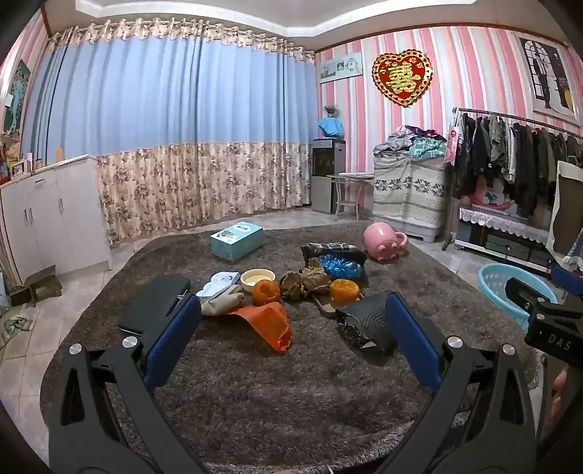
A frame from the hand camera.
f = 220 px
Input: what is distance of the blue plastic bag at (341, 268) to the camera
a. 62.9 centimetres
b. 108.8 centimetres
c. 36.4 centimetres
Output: c
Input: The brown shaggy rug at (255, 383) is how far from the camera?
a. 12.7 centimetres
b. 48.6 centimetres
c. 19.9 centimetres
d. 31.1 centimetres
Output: c
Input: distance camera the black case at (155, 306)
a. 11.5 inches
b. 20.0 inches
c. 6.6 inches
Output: a
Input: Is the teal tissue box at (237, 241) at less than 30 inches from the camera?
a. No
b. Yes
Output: b
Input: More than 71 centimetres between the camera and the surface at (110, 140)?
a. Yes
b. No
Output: a
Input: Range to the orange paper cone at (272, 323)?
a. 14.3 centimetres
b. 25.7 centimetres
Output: b
